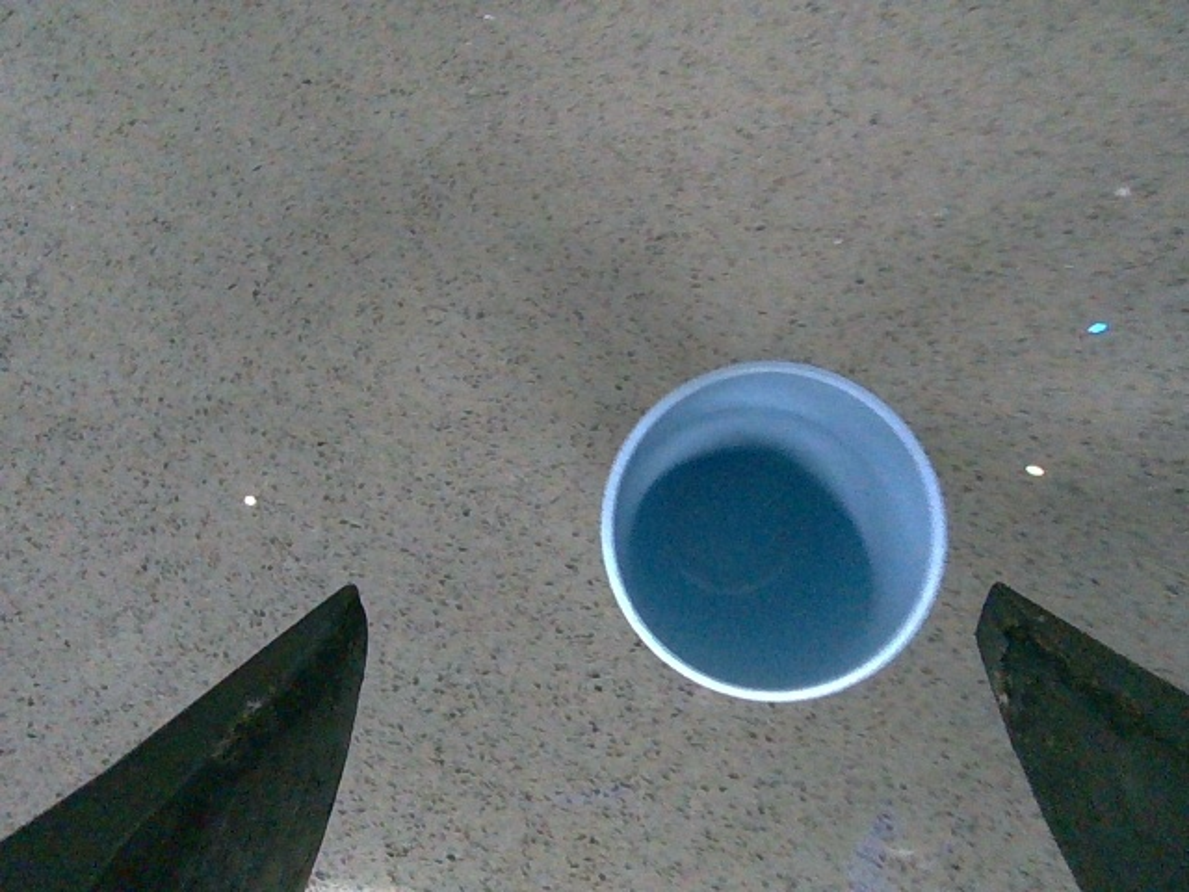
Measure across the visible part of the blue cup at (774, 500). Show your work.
Actual size ≈ 7.9 cm
Endpoints: (774, 363), (774, 701)
Apparent size = 701 − 363 = 338 px
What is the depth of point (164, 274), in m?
0.311
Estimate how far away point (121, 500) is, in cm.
29.7
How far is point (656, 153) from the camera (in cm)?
30.2
